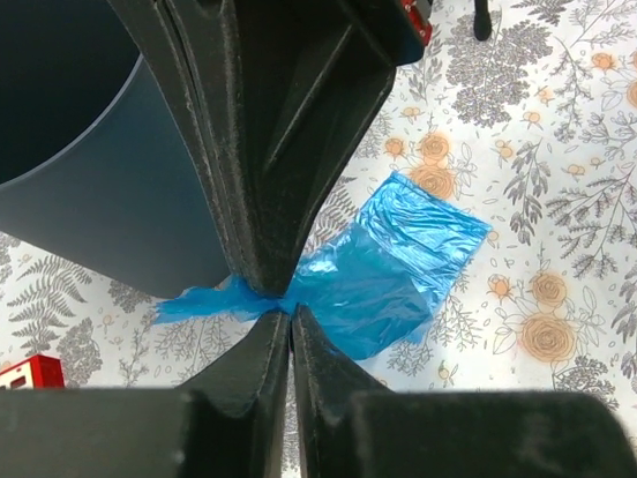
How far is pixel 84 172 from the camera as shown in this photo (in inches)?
9.23

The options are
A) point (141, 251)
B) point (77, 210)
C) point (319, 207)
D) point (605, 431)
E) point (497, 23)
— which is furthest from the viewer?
point (497, 23)

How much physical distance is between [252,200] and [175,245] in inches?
9.66

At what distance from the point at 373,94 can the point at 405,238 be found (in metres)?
0.295

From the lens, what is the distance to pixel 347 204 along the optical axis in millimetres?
454

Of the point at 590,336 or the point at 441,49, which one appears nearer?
the point at 590,336

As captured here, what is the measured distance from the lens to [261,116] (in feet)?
0.391

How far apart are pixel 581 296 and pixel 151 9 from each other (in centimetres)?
38.9

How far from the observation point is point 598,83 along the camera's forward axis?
0.460 metres

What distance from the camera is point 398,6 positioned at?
12.4 centimetres

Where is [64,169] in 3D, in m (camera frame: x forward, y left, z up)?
(0.224, 0.130, 0.036)

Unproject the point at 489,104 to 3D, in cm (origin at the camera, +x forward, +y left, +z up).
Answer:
(47.2, -17.3, 13.6)

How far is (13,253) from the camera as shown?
1.661 ft

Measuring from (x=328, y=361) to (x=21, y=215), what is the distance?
0.229 metres

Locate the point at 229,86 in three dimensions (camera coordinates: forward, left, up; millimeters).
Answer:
(110, 22, 37)

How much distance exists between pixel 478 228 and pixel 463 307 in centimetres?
7.6

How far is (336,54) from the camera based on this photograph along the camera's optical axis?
0.419 ft

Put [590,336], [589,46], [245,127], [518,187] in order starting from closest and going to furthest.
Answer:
1. [245,127]
2. [590,336]
3. [518,187]
4. [589,46]

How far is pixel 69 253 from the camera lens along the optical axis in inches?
12.08

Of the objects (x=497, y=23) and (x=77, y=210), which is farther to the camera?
(x=497, y=23)

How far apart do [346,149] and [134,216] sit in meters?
0.196

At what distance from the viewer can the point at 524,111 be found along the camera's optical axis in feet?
1.516

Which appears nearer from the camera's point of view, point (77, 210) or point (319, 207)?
point (319, 207)
